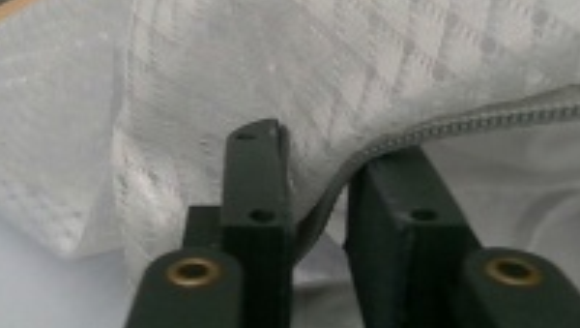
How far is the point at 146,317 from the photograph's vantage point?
6.3 centimetres

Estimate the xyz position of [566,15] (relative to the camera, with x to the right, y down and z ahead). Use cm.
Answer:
(3.9, -2.1, 9.1)

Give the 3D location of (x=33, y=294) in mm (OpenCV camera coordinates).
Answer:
(-79, 40, 190)

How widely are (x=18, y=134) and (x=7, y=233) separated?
3.4 cm

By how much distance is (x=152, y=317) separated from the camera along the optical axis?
6.3 cm

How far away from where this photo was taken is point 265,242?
7.7cm

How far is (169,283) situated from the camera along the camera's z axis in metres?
0.068

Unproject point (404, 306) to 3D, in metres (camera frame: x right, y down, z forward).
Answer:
(0.014, 0.017, 0.078)

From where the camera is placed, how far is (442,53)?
94 mm

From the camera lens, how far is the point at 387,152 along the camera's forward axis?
98 mm

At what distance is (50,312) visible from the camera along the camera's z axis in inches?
7.27

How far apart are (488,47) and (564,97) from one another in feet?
0.046

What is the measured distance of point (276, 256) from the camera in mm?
77

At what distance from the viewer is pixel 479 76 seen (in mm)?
94

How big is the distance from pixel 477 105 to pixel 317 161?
0.083 ft
